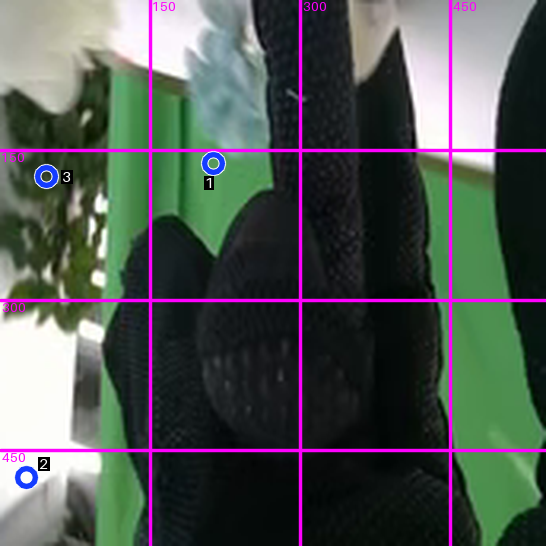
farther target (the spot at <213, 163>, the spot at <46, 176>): The spot at <46, 176>.
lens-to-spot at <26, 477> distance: 280cm.
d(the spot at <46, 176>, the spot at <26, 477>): 131cm.
